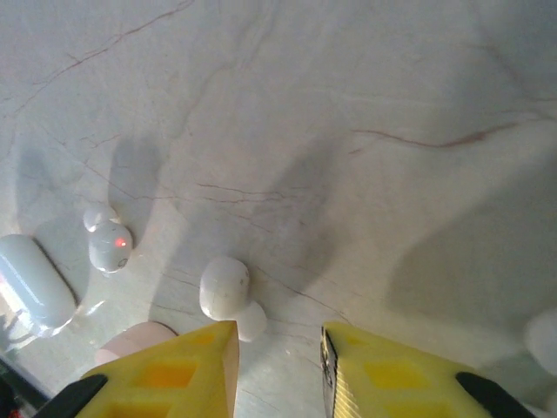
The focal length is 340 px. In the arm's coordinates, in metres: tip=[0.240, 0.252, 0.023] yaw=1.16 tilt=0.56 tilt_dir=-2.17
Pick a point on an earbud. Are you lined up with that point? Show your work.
Earbud: pixel (110, 243)
Spot straight below the gripper: (302, 313)
Gap right in the picture: about -0.078 m
Gap up in the picture: about 0.008 m
Picture right, in the arm's axes = (cos(yaw), sin(yaw)) = (cos(1.16), sin(1.16)) = (0.399, 0.917)
Picture up, in the arm's axes = (-sin(yaw), cos(yaw)) = (-0.917, 0.399)
Move = gap right * picture right + gap up * picture up = -0.078 * (0.399, 0.917) + 0.008 * (-0.917, 0.399) = (-0.038, -0.068) m
New position = tip + move = (0.240, 0.252) + (-0.038, -0.068) = (0.202, 0.184) m
Length of the move = sqrt((-0.038)^2 + (-0.068)^2) = 0.078 m
Lined up (within 0.02 m)? 0.078 >= 0.02, so no
